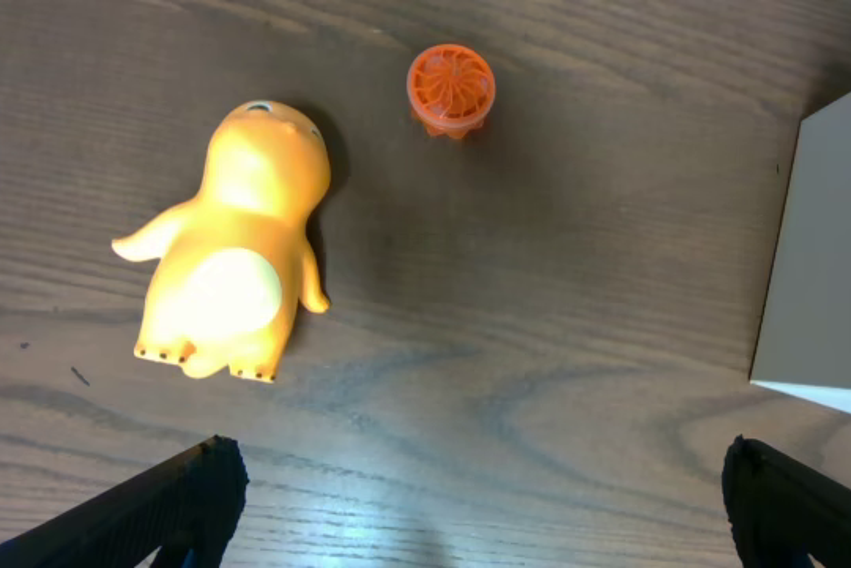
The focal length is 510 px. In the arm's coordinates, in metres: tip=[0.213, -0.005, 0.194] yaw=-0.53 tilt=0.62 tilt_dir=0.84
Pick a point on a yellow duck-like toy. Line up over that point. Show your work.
Yellow duck-like toy: pixel (234, 276)
Spot straight below the gripper: (427, 397)
Error right in the picture ≈ -0.091 m
Error up in the picture ≈ 0.057 m
Picture right, in the arm's axes = (cos(yaw), sin(yaw)) = (cos(-0.53), sin(-0.53)) = (0.863, -0.506)
Picture up, in the arm's axes = (-sin(yaw), cos(yaw)) = (0.506, 0.863)
Move = error right × picture right + error up × picture up = -0.091 × (0.863, -0.506) + 0.057 × (0.506, 0.863) = (-0.050, 0.095) m
New position = tip + move = (0.213, -0.005) + (-0.050, 0.095) = (0.163, 0.090) m
Distance to move = √((-0.050)² + 0.095²) = 0.107 m
Already lined up (within 0.02 m)? 0.107 ≥ 0.02, so no
